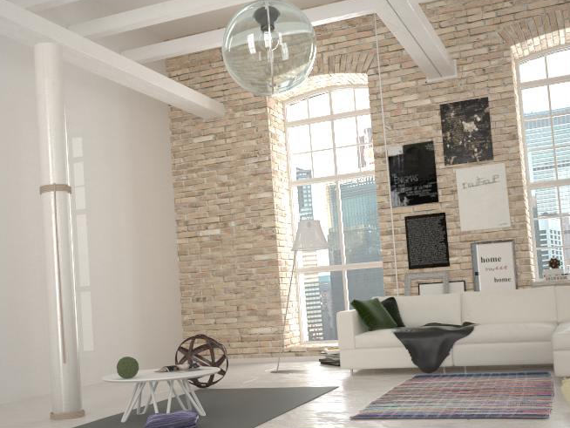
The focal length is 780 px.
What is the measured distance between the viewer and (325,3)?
10679mm

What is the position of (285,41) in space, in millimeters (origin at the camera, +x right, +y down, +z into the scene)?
(-1, -857, 3923)

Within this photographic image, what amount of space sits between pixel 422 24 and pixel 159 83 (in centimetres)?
320

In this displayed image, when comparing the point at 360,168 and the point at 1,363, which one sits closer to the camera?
the point at 1,363

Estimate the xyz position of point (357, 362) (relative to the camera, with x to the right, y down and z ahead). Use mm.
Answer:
(745, 1526, 7994)

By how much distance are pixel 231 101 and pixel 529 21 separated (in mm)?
4016

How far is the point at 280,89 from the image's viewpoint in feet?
13.4

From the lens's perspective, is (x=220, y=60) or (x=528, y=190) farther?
(x=220, y=60)

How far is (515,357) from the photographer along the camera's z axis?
745 cm

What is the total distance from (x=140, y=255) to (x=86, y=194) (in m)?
1.36

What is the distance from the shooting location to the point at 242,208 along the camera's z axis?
10.9m

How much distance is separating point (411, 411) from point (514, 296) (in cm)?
328

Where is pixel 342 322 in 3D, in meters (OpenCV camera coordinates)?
(0.59, 1.13, 8.08)

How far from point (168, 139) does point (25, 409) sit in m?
5.33

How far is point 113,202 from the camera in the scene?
32.0ft

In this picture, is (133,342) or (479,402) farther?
(133,342)

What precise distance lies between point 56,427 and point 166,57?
5810mm

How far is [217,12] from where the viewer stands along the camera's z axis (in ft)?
35.0

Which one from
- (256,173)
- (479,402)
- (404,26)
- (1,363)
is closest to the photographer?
(479,402)

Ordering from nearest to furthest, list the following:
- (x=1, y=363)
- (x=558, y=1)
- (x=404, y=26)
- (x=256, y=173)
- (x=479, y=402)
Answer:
(x=479, y=402), (x=1, y=363), (x=404, y=26), (x=558, y=1), (x=256, y=173)

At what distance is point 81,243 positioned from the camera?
9.02 meters

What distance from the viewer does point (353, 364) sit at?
26.3 feet

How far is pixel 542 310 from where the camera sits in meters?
8.11
